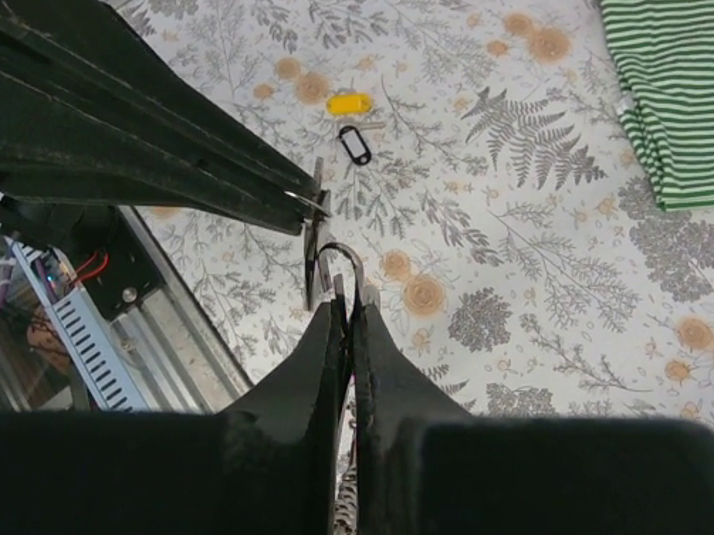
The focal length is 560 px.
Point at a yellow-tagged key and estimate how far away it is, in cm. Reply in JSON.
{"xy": [352, 102], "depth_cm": 60.2}
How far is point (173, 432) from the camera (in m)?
0.034
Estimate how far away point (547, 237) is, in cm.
54.6
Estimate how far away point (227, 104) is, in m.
0.623
